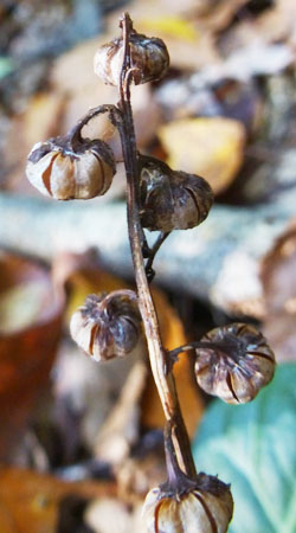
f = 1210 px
Distance from the light brown capsule seen at column 71, row 168 to the curved plant stem seen at column 140, row 267 (inches)?
=> 0.4 inches.
